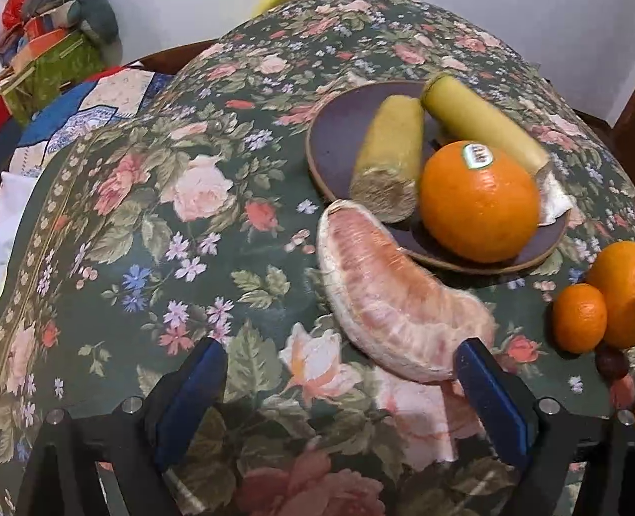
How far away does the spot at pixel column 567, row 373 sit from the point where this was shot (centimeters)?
It's 11.5cm away.
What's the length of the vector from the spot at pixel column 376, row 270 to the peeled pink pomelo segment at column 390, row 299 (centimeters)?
That's roughly 1.3cm.
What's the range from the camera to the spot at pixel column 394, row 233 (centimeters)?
Roughly 15.9cm from the viewpoint.
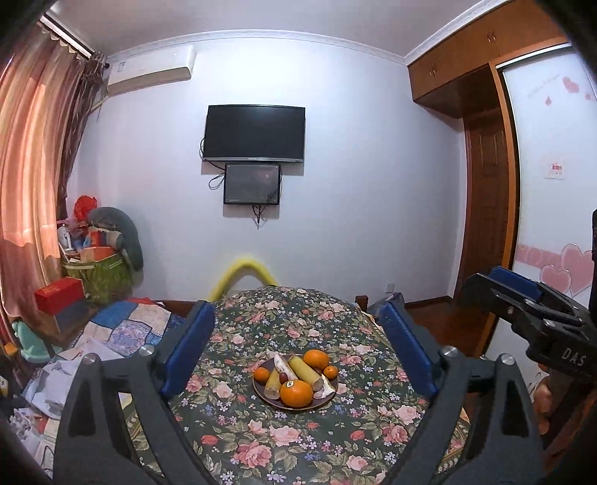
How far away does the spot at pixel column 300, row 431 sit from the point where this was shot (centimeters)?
It's 31.6cm away.
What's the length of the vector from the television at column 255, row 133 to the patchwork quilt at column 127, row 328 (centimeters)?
That's roughly 144.2cm.
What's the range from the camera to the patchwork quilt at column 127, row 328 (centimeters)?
Roughly 76.8cm from the viewpoint.
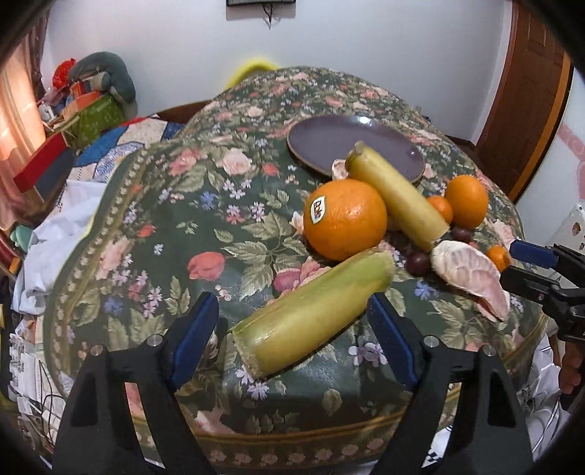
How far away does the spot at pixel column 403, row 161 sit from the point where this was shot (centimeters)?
It's 27.5cm away.
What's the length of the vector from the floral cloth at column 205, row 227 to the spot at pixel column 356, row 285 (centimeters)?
That's roughly 13.0cm.
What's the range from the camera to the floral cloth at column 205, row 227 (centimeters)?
Roughly 18.2cm from the viewpoint.
